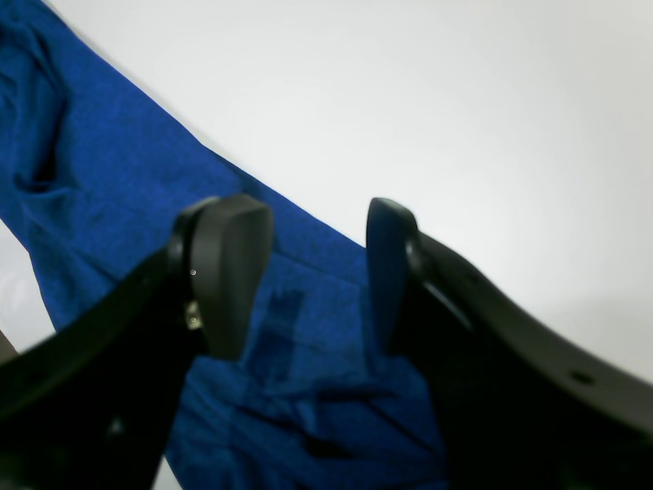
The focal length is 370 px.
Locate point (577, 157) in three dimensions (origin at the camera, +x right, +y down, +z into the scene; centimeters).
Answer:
(13.1, -4.6, 19.4)

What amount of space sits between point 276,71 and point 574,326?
227 mm

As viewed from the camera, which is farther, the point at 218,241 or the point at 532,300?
the point at 532,300

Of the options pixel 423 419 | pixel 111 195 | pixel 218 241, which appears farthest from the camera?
pixel 111 195

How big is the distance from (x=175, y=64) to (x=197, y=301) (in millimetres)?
245

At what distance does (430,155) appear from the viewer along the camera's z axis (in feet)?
0.695

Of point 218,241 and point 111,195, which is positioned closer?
point 218,241

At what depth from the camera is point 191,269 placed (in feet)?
0.269

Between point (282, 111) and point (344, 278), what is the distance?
0.115 m

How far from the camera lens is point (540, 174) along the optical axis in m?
0.197

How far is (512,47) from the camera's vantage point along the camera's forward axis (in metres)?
0.213

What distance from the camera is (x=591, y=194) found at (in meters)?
0.190

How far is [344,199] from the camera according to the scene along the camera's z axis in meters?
0.218

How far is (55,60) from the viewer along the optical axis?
0.290 meters

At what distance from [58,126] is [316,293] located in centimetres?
24.1

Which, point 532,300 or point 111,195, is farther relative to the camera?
point 111,195

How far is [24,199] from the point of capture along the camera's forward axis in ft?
0.871

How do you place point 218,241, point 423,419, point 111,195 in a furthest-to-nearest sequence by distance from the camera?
point 111,195
point 423,419
point 218,241

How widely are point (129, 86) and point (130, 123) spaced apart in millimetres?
30

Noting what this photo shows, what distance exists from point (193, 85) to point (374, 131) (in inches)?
5.29

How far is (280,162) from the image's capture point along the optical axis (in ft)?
0.763

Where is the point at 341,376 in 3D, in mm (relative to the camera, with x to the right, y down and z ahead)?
(8, 68, 192)

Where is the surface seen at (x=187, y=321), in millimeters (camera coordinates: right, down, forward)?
(-33, 18, 87)
